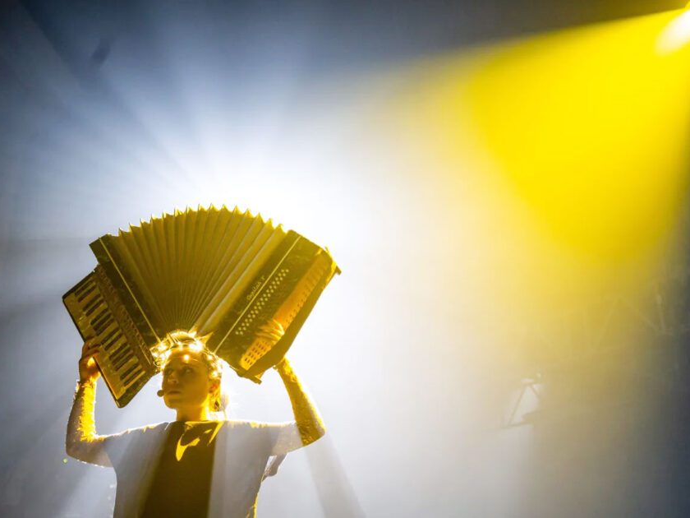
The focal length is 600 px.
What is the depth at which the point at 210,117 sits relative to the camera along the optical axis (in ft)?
19.8

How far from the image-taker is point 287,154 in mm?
6388

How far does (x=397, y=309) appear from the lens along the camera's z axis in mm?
7963

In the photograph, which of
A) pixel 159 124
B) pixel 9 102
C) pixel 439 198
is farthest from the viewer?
pixel 439 198

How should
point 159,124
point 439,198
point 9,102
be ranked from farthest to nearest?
point 439,198, point 159,124, point 9,102

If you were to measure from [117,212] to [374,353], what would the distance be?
12.4 ft

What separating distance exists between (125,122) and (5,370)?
97.2 inches

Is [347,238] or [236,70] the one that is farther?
[347,238]

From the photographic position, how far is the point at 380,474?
7.84 m

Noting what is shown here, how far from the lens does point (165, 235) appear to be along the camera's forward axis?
2385 mm

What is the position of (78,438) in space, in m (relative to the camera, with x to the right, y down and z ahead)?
(-1.01, 0.68, 2.26)

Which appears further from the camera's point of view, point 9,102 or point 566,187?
point 566,187

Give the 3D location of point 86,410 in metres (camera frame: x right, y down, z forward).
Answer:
(-1.01, 0.59, 2.34)

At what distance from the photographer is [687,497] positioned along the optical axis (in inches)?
235

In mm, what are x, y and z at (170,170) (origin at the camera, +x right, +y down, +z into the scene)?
(-1751, -886, 5991)

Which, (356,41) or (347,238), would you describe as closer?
(356,41)

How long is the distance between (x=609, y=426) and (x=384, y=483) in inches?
114

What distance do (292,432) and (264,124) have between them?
4559 mm

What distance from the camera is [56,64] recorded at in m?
5.27

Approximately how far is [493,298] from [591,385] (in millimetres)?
1576

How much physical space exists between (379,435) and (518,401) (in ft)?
6.17

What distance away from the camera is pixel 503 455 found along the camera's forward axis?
777cm

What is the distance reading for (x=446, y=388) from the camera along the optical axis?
7958mm
